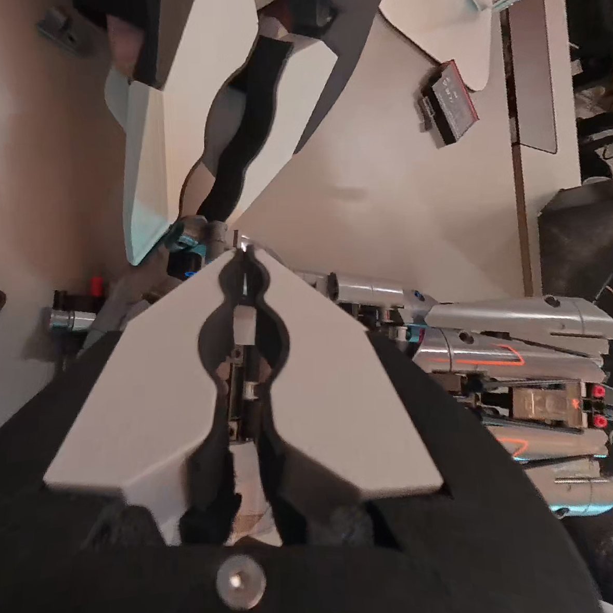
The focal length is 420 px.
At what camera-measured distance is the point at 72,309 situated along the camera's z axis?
0.16 meters

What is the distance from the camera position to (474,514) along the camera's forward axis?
66mm

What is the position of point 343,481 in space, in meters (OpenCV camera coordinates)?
(0.005, 0.026, 0.067)

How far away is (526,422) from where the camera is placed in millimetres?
236

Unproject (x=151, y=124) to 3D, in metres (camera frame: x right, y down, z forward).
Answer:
(-0.048, -0.056, 0.120)

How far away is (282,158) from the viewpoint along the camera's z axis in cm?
16.8

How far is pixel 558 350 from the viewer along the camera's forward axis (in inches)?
9.89

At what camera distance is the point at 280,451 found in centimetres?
7.2

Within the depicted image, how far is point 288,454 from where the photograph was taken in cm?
7.1

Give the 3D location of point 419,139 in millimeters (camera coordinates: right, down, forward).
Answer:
(84, -134, 345)

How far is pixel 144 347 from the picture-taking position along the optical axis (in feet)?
0.28

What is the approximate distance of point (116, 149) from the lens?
0.595 feet

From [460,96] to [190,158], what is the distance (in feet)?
1.01
